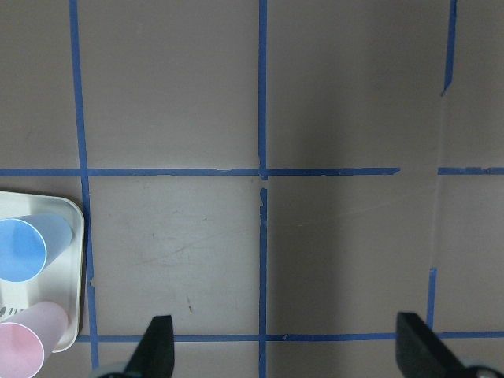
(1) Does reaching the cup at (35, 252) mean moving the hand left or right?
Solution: Left.
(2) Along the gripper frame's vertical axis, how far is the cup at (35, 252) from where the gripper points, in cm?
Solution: Down 5.8 cm.
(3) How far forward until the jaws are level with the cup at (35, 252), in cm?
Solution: ~31.5 cm.
